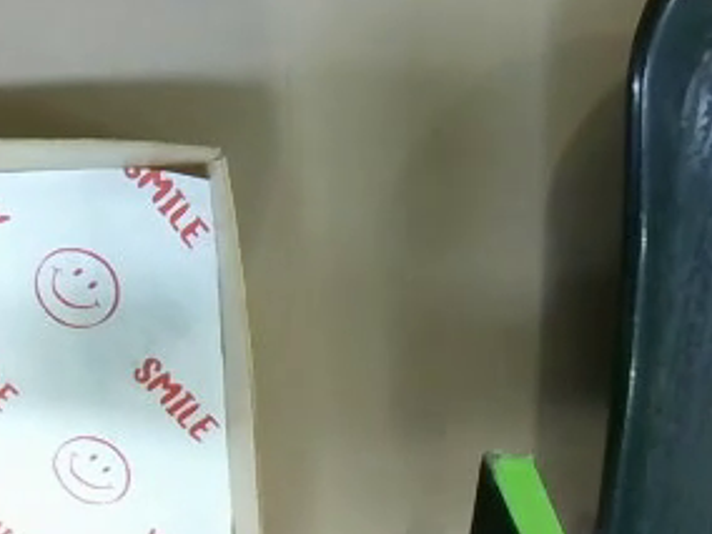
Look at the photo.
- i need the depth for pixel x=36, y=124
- About 16.7 centimeters.
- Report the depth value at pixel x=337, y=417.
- About 18.8 centimeters.
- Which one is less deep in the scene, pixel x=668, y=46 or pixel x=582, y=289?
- Pixel x=668, y=46.
